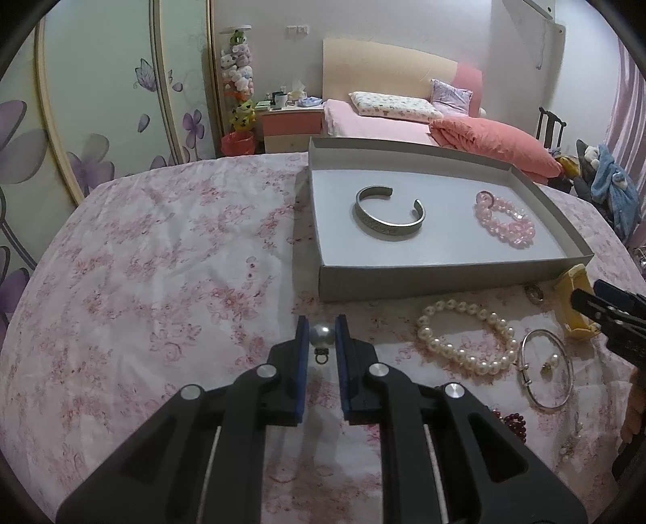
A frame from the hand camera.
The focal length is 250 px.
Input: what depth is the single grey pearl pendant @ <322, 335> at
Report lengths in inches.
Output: Depth: 4.5 in.
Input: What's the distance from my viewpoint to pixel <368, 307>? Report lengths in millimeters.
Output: 158 mm or so.
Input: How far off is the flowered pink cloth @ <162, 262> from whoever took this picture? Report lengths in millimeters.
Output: 178 mm, roughly.
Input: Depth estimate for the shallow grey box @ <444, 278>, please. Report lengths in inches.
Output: Maybe 5.8 in.
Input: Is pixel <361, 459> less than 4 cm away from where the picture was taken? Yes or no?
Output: No
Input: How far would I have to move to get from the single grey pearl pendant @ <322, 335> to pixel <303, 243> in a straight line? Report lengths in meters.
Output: My estimate is 0.096 m.
